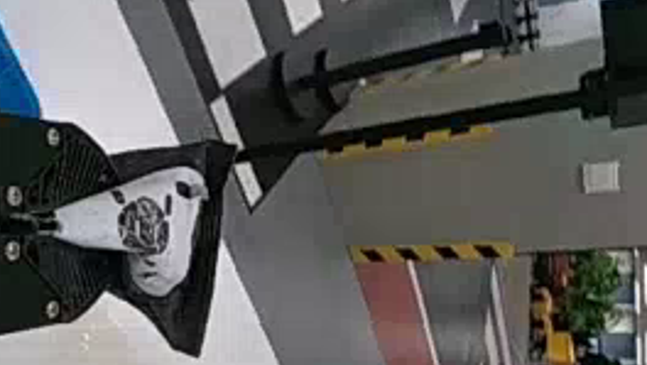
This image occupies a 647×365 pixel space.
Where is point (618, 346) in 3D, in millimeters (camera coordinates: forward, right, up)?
(8279, 4526, -2537)

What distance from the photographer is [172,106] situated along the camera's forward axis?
169.5cm

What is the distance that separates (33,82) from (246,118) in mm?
1719

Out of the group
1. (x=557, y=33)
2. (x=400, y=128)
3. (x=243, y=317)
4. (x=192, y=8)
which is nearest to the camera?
(x=243, y=317)

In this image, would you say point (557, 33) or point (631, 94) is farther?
point (557, 33)

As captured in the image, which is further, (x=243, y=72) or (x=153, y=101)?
(x=243, y=72)

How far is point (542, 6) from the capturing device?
1148.9 centimetres

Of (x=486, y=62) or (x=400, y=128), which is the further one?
(x=486, y=62)

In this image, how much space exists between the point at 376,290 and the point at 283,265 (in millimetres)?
1057

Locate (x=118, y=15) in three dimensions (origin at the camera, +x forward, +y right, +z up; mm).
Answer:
(439, -170, 138)

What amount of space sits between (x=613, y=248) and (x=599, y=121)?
597 mm

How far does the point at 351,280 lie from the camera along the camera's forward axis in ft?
9.285

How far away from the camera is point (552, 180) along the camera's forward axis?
7.468 feet

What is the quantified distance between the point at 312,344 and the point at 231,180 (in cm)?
91.1

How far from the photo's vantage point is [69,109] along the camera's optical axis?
14.91 inches

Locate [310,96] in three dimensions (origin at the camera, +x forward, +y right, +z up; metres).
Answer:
(2.570, -0.070, 0.406)

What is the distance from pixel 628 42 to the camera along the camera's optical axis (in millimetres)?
1356

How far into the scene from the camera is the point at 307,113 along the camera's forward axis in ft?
8.287

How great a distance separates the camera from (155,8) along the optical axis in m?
1.665

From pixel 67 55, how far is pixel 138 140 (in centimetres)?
8.7

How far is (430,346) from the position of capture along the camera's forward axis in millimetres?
3974

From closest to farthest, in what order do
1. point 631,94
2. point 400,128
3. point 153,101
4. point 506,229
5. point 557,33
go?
point 153,101
point 631,94
point 400,128
point 506,229
point 557,33

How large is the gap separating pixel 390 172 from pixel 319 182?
348 mm
